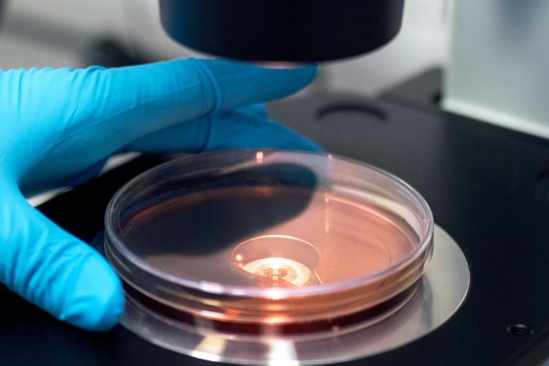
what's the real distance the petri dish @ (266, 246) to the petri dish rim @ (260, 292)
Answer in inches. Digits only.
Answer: 1.8
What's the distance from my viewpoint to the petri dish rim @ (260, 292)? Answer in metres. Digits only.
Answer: 0.291
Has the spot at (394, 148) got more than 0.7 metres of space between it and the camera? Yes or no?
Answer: No
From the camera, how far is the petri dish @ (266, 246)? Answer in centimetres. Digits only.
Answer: 33.7
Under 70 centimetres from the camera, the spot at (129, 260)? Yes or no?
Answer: Yes
